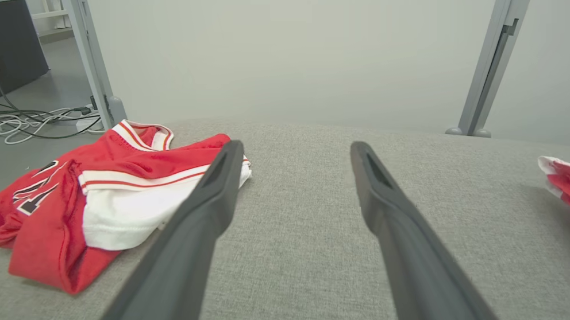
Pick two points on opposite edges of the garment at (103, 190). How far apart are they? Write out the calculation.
Real size ≈ 22.0 cm
Edge pixels: (9, 266), (172, 135)
Size in pixels = sqrt((172 - 9)^2 + (266 - 135)^2) = 209 px
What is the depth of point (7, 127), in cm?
110.3
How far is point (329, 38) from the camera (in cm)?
64.6
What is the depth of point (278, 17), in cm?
64.3
